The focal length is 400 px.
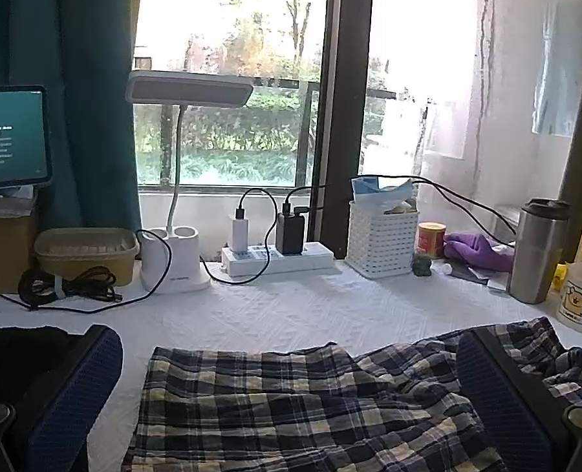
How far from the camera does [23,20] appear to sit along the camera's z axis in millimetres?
449

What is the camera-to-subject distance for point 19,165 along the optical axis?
0.476 meters

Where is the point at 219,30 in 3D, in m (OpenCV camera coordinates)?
(-0.129, -0.370, 0.642)

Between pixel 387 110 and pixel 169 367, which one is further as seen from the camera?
pixel 387 110

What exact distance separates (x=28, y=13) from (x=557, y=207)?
0.882 meters

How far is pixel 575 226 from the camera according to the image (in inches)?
30.94

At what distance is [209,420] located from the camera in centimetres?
32.7

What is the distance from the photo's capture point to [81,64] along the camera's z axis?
0.510 meters

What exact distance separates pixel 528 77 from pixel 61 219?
3.380 feet

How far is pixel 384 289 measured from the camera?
24.71 inches

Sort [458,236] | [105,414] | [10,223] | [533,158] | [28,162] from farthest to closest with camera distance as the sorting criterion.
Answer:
[533,158] > [458,236] > [28,162] > [10,223] > [105,414]

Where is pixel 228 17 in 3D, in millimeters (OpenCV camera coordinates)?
(-113, -395, 637)

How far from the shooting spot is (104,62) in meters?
0.502

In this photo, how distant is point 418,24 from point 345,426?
0.721 metres

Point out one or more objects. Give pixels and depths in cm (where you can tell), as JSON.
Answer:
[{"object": "shallow tan container", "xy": [86, 252], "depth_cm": 52.5}, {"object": "coiled black cable", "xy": [66, 289]}]

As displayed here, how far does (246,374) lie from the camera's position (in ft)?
1.297

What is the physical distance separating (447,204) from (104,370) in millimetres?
861

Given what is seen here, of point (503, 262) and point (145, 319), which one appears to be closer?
point (145, 319)
